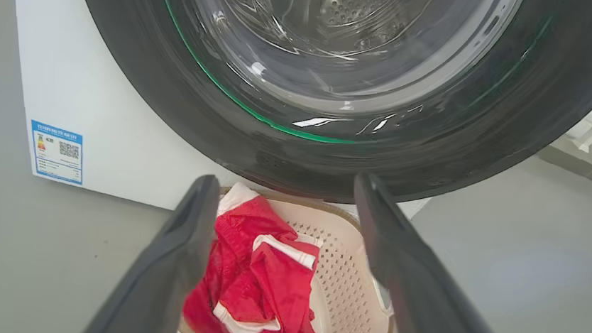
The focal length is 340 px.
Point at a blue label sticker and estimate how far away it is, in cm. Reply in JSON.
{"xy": [57, 143], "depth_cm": 47.4}
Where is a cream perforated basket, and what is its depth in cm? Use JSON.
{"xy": [353, 322], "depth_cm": 53.0}
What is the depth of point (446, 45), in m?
0.393
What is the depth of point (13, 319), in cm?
38.6
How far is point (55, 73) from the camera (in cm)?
40.7
